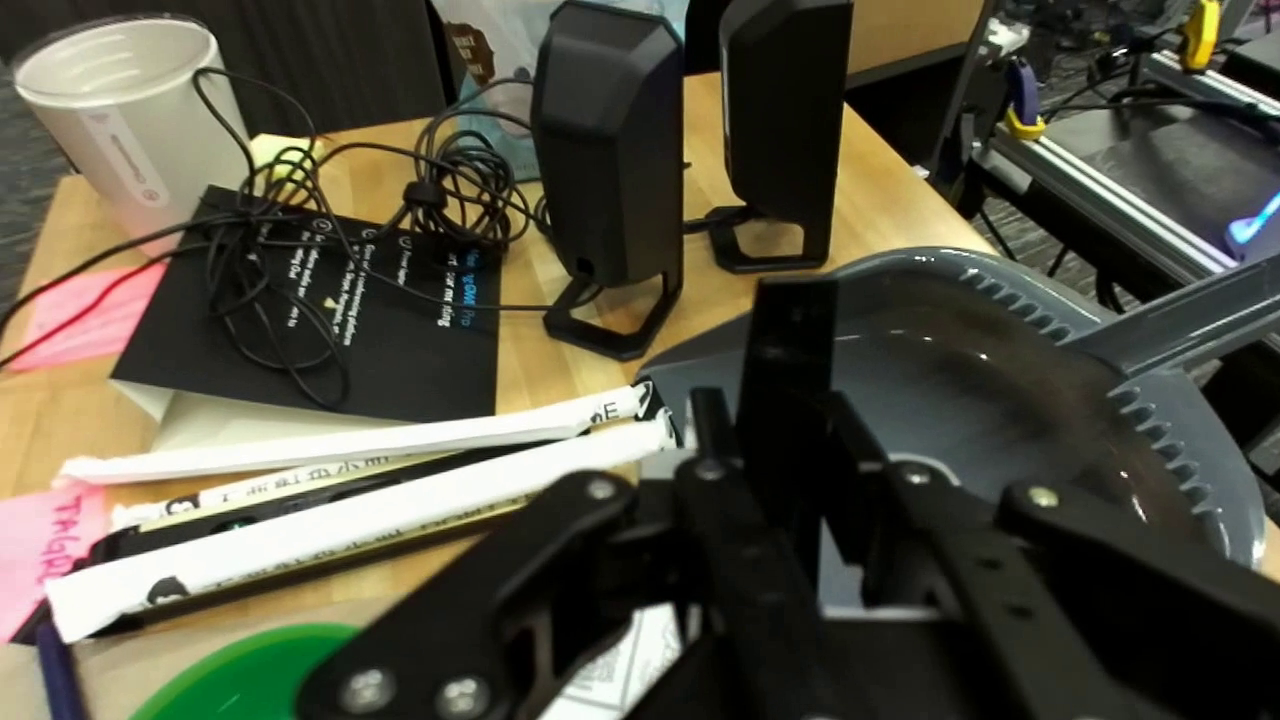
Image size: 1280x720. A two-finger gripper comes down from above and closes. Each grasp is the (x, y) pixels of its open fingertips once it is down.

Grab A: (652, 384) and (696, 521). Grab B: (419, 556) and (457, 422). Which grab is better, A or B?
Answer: B

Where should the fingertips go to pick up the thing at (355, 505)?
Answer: [[389, 565], [402, 424]]

